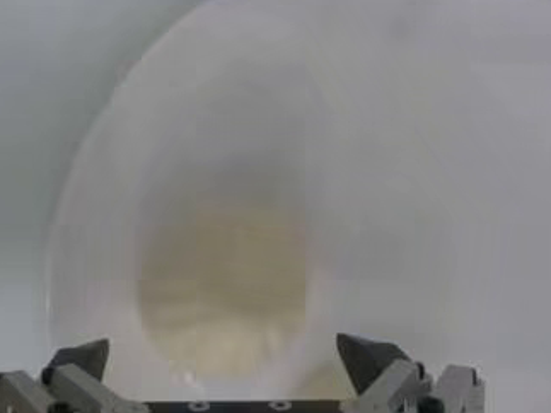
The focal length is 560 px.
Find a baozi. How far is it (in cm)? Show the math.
Location: (222, 280)
Edge pixels: (222, 205), (222, 376)
Size in pixels = 376 − 205 = 171 px
True size ≈ 8.4 cm
Distance from the camera = focal length × true size / size in pixels = 560 × 8.4 / 171 = 27.5 cm
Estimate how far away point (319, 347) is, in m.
0.285
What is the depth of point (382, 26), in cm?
25.7
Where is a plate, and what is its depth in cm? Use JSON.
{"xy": [469, 152], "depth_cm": 27.9}
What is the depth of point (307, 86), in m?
0.262
